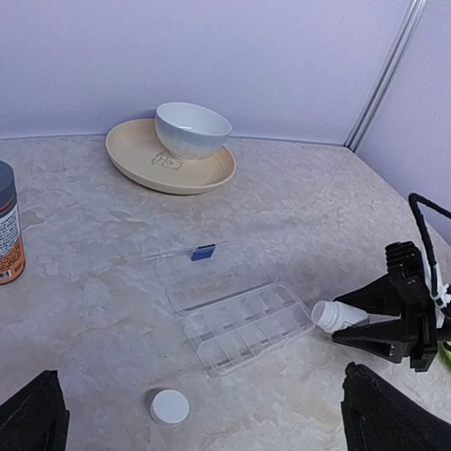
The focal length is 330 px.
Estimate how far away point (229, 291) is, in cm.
34.6
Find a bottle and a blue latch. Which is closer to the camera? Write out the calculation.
Bottle: at (333, 314), depth ~ 29.6 cm
Blue latch: at (202, 252), depth ~ 36.9 cm
Depths: 29.6 < 36.9
Answer: bottle
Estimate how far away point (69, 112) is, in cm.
50.3
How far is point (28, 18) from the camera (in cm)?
36.8
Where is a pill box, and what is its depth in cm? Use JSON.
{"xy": [247, 319], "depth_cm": 32.4}
